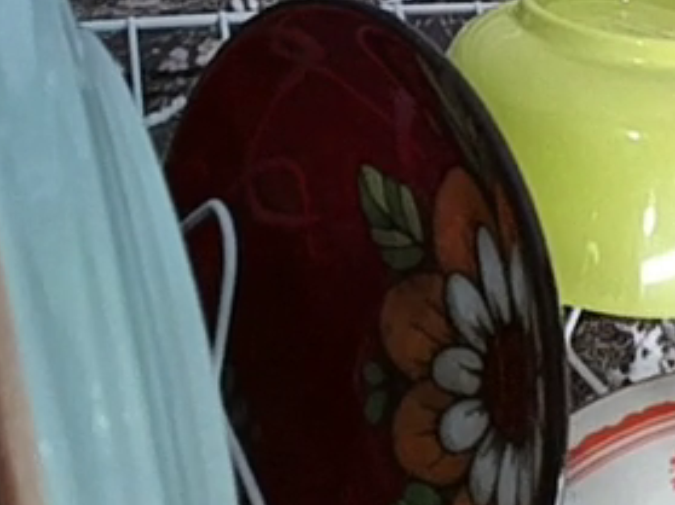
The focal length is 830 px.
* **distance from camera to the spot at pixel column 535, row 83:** 174 millimetres
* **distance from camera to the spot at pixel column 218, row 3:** 278 millimetres
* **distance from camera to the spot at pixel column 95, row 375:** 64 millimetres
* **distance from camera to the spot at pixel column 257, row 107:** 164 millimetres
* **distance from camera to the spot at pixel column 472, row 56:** 185 millimetres
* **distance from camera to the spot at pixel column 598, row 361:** 284 millimetres
